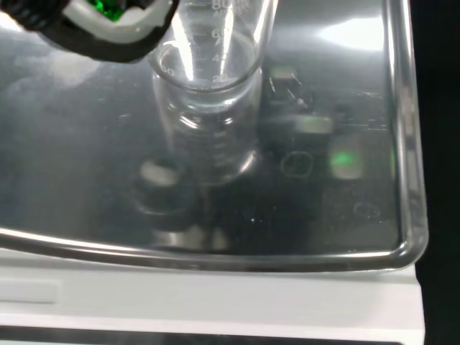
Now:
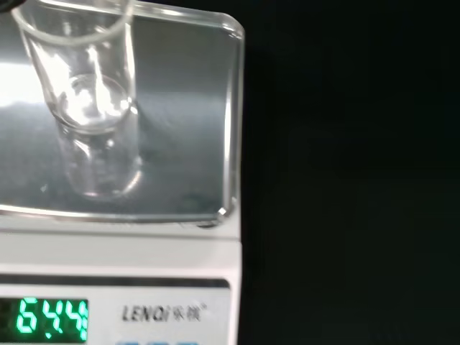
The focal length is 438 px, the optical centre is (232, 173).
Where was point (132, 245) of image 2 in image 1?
[262, 290]
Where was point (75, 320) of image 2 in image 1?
out of view
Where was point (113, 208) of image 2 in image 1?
[237, 241]
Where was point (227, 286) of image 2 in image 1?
out of view
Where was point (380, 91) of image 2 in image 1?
out of view
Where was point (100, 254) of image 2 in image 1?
[219, 303]
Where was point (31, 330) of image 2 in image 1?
out of view
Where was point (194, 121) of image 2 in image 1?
[344, 99]
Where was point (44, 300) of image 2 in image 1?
out of view
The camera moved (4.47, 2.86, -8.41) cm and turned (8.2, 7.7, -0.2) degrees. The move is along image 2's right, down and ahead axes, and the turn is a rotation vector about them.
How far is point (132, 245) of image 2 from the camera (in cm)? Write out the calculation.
Match in image 1: (262, 290)
Lens distortion: small
With the camera's turn undone = (262, 290) rotated by (-8.2, -7.7, 0.2) degrees = (202, 360)
Parallax in y = 360 - 245 = 115 px
Pixels from centre = 360 - 173 = 187 px
Depth = (focal length * move down - pixels from centre * move ahead) / parallax = (438 * 2.86 - 187 * (-8.41)) / 115 = (1252.68 - (-1572.67)) / 115 = 2825.35 / 115 = 24.6 cm
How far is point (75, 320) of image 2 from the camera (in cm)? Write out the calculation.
Match in image 1: out of view, so can't triangulate
Depth ~ 23.2 cm
